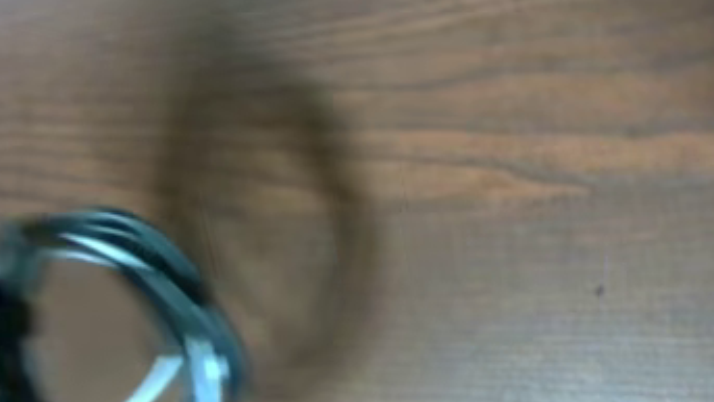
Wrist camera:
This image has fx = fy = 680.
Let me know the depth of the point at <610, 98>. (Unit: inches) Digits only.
10.0
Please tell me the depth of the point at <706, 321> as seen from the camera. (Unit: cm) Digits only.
22.4
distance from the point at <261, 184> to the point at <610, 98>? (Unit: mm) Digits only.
175
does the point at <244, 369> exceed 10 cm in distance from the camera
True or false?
True
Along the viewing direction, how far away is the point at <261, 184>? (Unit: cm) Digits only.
34.7
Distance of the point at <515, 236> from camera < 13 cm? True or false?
False
